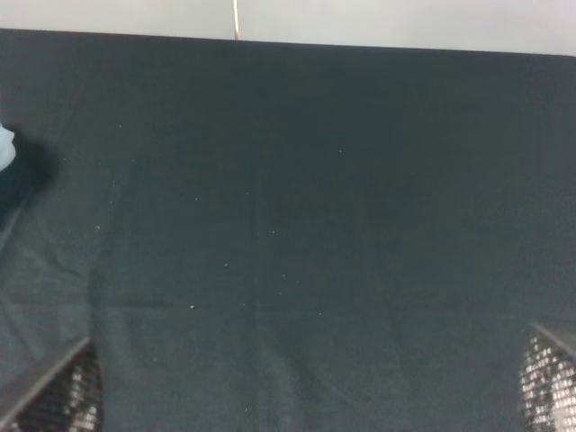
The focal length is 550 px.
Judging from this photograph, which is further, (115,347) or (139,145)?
(139,145)

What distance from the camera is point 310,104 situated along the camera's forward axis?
571mm

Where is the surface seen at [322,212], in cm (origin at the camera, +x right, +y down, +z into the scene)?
(2.8, -0.3, 47.4)

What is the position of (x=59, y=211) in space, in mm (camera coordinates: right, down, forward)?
(-192, -4, 462)

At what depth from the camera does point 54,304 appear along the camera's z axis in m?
0.405

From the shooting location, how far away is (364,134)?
0.545m

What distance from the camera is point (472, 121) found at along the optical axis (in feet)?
1.856

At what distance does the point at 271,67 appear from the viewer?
0.611m

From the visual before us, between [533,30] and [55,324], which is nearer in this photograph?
[55,324]

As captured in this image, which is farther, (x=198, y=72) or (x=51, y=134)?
(x=198, y=72)

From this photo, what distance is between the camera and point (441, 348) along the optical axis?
395mm

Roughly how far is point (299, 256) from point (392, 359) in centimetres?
10.9

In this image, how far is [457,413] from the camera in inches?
14.37

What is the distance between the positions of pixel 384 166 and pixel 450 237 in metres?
0.096

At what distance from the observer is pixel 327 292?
42.2cm

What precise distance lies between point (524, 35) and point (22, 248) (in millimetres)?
566

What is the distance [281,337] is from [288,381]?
0.033m
